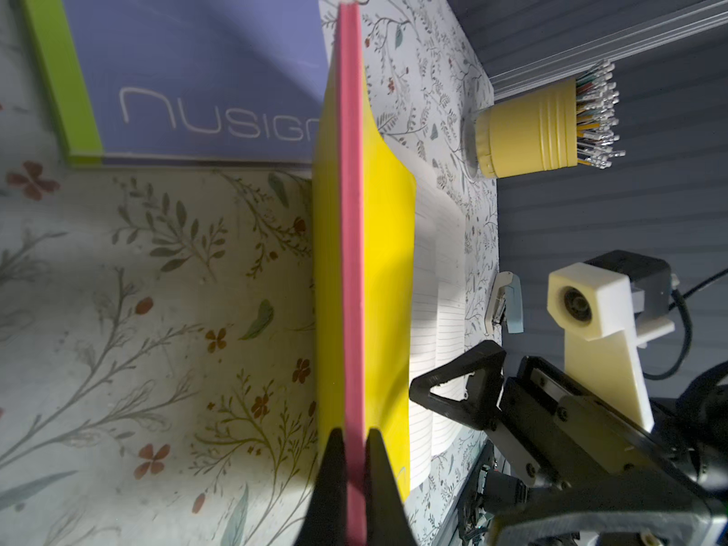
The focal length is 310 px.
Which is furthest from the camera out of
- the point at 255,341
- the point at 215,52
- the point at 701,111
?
the point at 701,111

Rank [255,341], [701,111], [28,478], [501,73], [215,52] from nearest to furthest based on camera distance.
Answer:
[28,478] < [215,52] < [255,341] < [701,111] < [501,73]

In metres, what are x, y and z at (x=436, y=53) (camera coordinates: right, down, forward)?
(0.101, -0.287, 0.431)

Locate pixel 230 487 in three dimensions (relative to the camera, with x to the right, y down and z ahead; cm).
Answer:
(-7.4, 11.0, 16.6)

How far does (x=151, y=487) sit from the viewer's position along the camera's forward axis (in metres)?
0.13

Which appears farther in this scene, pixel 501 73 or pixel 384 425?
pixel 501 73

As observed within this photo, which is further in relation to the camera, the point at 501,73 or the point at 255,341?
the point at 501,73

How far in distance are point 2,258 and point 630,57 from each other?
0.96 m

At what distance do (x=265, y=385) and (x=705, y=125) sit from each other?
872 mm

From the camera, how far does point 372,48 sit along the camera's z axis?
293mm

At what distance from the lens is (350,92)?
0.07 metres

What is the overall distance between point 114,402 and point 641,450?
0.805 ft

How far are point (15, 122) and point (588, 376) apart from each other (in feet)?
0.97

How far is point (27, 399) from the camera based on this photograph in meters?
0.10

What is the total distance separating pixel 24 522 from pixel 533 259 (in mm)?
853

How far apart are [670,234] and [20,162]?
2.939ft

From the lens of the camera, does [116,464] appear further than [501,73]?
No

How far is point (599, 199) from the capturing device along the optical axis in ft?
2.25

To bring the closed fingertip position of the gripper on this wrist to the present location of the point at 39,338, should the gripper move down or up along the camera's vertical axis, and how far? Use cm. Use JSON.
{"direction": "up", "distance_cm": 2.8}

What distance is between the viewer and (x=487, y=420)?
0.786 feet

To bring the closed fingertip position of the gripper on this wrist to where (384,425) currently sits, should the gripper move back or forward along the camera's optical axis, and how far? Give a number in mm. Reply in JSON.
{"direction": "forward", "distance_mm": 72}

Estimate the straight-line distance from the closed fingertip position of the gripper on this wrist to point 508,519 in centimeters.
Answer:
9.1

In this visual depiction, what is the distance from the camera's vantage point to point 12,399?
0.329 ft

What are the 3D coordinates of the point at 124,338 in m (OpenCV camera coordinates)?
(-0.102, 0.026, 0.127)

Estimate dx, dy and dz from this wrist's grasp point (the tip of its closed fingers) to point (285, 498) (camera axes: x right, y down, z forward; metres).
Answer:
(-0.049, 0.087, 0.102)

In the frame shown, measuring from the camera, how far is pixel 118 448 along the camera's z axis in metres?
0.12

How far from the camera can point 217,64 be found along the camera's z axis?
0.481ft
